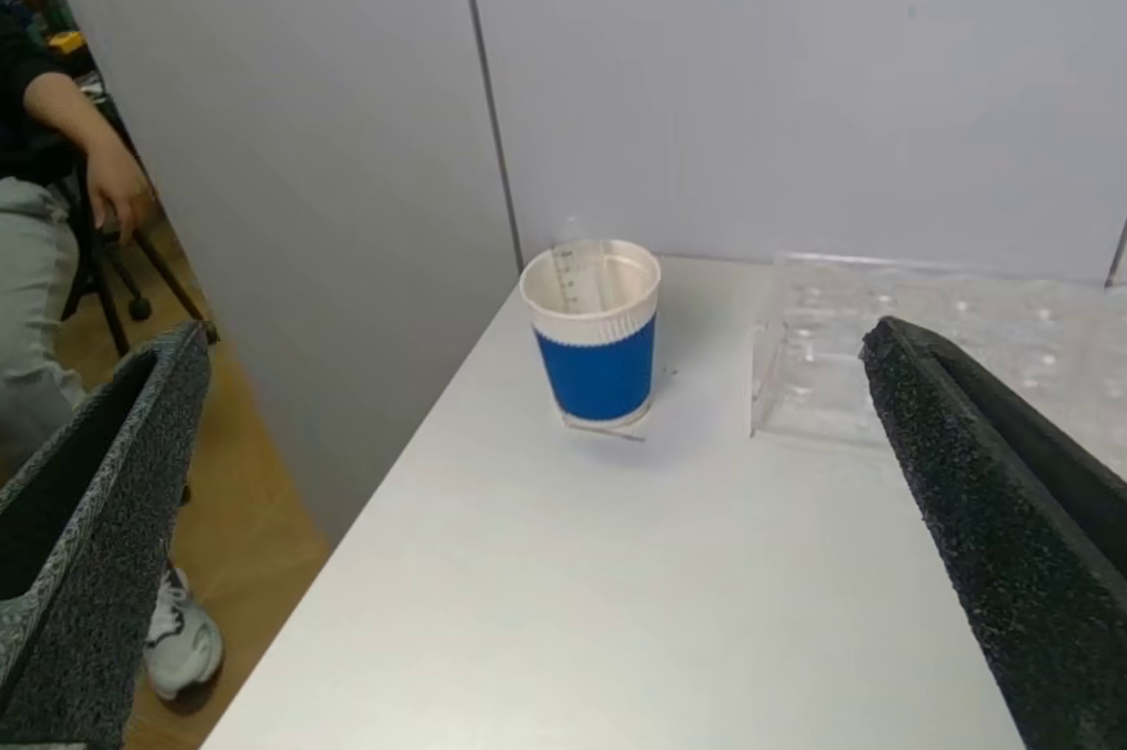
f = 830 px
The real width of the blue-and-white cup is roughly 7 cm.
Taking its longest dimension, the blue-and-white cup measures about 11 cm.
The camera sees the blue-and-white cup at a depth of 46 cm.
